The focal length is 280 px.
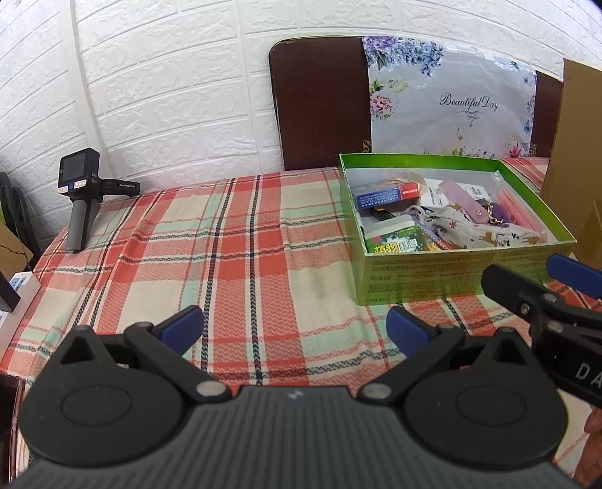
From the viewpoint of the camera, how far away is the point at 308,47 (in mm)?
391

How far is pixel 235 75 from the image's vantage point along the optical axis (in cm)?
42.2

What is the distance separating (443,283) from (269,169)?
0.401 m

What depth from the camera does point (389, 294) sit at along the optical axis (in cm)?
24.9

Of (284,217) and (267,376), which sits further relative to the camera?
(284,217)

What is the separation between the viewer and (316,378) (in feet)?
0.681

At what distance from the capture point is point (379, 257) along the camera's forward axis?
0.218 metres

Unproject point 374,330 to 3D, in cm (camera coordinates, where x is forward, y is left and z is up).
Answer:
(23.5, -7.2, -7.8)

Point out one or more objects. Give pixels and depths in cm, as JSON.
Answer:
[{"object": "plaid tablecloth", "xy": [240, 240], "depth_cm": 36.0}]

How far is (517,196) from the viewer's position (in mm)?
314

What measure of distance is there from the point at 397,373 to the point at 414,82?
0.529m

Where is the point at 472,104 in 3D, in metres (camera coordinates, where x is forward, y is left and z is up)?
(0.447, -0.377, 0.293)

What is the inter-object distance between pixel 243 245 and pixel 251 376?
177 millimetres

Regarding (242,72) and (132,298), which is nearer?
(132,298)

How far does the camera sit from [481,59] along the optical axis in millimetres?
386

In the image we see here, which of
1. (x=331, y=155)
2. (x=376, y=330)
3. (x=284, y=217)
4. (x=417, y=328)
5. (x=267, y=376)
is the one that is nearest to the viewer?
(x=417, y=328)

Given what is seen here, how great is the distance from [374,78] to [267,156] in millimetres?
252

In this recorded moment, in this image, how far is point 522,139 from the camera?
0.493 m
